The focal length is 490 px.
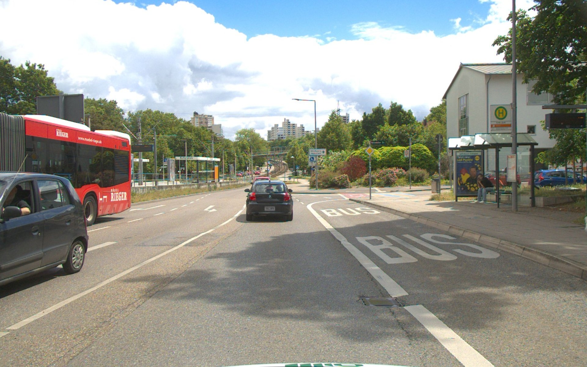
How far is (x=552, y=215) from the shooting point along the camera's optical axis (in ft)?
47.2

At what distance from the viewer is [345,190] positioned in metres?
41.7

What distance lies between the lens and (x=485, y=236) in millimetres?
10856

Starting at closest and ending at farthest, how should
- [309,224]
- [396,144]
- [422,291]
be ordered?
[422,291]
[309,224]
[396,144]

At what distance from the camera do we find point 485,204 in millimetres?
19824

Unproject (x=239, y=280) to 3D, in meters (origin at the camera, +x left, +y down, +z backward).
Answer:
(0.90, 1.45, -7.50)

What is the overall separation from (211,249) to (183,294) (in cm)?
409

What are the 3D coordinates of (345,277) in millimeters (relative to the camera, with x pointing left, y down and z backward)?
(-751, 1454, -7779)

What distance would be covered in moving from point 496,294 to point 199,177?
1821 inches

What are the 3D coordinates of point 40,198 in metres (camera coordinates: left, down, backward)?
(3.87, 0.25, -7.41)

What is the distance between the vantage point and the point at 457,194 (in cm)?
2313

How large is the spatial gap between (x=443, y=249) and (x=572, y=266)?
9.75 ft

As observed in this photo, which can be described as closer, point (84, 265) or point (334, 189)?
point (84, 265)

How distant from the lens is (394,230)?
45.6 feet

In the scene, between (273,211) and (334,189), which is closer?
(273,211)

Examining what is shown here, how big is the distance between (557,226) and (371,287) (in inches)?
283

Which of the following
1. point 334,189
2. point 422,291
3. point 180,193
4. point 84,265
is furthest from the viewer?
point 334,189

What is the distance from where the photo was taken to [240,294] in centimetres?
668

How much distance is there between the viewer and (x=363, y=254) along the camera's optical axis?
9949 mm

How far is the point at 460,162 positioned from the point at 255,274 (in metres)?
17.4

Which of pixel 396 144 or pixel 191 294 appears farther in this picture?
pixel 396 144

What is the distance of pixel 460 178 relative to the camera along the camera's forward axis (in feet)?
75.9

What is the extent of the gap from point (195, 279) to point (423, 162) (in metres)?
50.7
